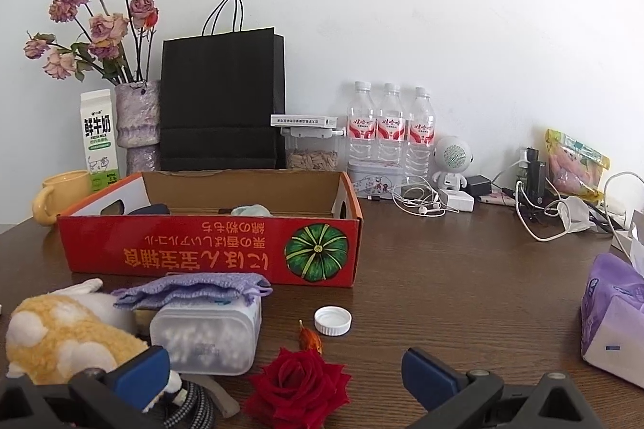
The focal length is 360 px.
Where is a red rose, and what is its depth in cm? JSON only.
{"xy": [298, 389], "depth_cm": 18.5}
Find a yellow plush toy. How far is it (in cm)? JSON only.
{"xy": [55, 338], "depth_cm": 15.4}
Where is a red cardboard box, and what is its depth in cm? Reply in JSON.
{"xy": [309, 242], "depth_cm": 32.7}
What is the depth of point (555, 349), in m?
0.246
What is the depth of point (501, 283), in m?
0.356
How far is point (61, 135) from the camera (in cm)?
84.0
